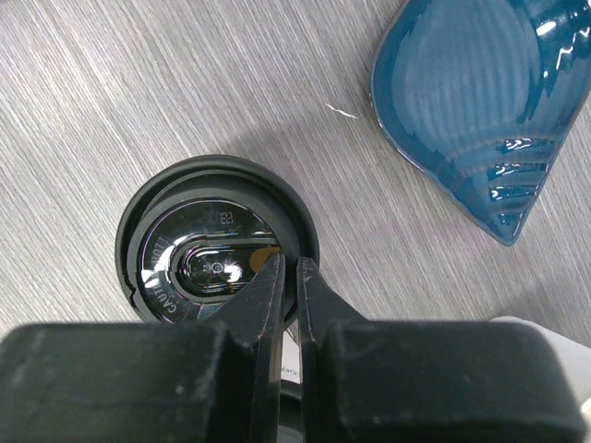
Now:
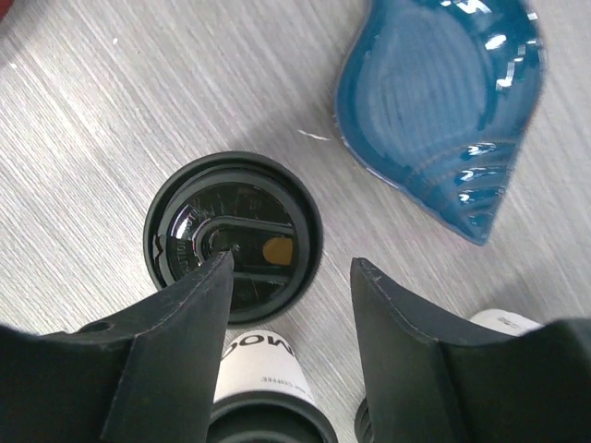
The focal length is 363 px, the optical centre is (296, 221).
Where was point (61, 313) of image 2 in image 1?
[49, 277]
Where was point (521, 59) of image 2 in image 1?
[570, 50]
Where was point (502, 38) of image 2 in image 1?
[553, 24]
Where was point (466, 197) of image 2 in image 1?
[497, 193]
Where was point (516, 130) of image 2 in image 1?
[558, 127]
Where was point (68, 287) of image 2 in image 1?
[60, 250]
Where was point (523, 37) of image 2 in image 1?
[575, 27]
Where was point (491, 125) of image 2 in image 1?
[531, 119]
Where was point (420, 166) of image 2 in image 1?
[452, 156]
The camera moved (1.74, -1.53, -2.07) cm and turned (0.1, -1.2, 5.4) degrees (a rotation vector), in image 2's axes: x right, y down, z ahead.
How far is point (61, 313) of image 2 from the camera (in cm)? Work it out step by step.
Match in image 1: (49, 277)
Lens distortion: small
Corrected for the turn = (49, 277) rotated by (-0.1, 1.2, -5.4) degrees = (66, 299)
Parallax in y = 299 - 313 = -14 px
Pixels from centre = 299 - 221 = 78 px
Depth = (focal length * move down - pixels from centre * move ahead) / parallax = (363 * (-1.53) - 78 * (-2.07)) / (-14) = (-555.39 - (-161.46)) / (-14) = -393.93 / (-14) = 28.1 cm
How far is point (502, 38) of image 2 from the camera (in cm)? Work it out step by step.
Match in image 1: (553, 24)
Lens distortion: small
Corrected for the turn = (553, 24) rotated by (-0.1, 1.2, -5.4) degrees = (544, -2)
Parallax in x = 544 - 502 = 42 px
Pixels from centre = 544 - 296 = 248 px
Depth = (focal length * move right - pixels from centre * move ahead) / parallax = (363 * 1.74 - 248 * (-2.07)) / 42 = (631.62 - (-513.36)) / 42 = 1144.98 / 42 = 27.3 cm
